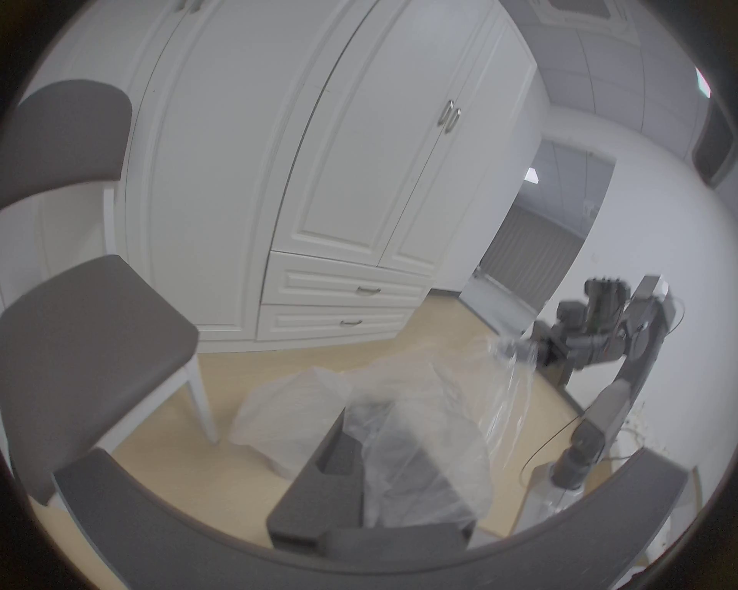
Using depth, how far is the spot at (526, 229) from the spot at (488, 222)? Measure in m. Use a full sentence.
Going straight from the spot at (526, 229) to the spot at (488, 222) covers 4.711 m.

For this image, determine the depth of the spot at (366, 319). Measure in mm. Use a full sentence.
The distance from the camera to the spot at (366, 319) is 938 mm.

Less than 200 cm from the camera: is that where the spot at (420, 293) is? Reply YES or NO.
YES

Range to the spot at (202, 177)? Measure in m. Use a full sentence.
The spot at (202, 177) sits 0.326 m from the camera.

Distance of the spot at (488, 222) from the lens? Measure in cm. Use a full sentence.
The spot at (488, 222) appears at a camera distance of 200.0 cm.

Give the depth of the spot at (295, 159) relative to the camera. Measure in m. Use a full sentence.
From where the picture was taken, the spot at (295, 159) is about 0.413 m away.

